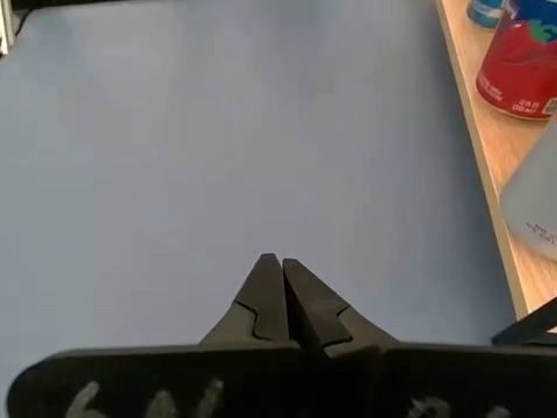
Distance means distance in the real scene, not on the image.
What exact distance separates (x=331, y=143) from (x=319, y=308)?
0.264 metres

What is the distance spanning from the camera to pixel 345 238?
27.2 cm

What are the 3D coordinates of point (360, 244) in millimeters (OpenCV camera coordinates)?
(56, 25, 269)

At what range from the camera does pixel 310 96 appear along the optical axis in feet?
1.181

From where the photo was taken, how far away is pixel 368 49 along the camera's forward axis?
15.58 inches

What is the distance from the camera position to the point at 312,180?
11.98 inches

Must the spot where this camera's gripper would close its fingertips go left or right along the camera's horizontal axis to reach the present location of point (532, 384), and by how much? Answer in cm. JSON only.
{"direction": "right", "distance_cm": 2.4}

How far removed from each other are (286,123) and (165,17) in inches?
10.12

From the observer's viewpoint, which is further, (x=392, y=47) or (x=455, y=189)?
(x=392, y=47)

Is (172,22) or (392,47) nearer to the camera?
(392,47)

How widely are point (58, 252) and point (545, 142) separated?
32.0 centimetres

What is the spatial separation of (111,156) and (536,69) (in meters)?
0.325

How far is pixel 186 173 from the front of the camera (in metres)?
0.318

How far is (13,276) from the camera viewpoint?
10.67 inches

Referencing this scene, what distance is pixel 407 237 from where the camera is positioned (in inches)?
10.62

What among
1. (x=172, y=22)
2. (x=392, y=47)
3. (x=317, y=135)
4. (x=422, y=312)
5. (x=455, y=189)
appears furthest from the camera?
(x=172, y=22)

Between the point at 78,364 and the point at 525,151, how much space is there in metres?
0.286

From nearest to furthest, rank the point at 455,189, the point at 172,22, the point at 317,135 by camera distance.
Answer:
the point at 455,189 < the point at 317,135 < the point at 172,22

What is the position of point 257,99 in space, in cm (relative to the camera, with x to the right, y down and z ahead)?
(-2.2, -10.6, 36.4)

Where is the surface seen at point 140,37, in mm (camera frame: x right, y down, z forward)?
(-169, -210, 445)

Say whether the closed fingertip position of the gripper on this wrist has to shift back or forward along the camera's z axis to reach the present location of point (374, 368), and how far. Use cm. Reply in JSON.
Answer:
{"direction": "back", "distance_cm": 6.2}

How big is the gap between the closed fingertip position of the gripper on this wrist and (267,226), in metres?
0.173

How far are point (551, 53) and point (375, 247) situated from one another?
0.490 feet

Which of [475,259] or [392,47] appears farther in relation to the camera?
[392,47]

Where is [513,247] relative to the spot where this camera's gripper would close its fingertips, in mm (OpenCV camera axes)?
(128, 3, 108)

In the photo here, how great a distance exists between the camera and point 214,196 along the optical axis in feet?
0.987

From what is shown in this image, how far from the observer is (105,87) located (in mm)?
396
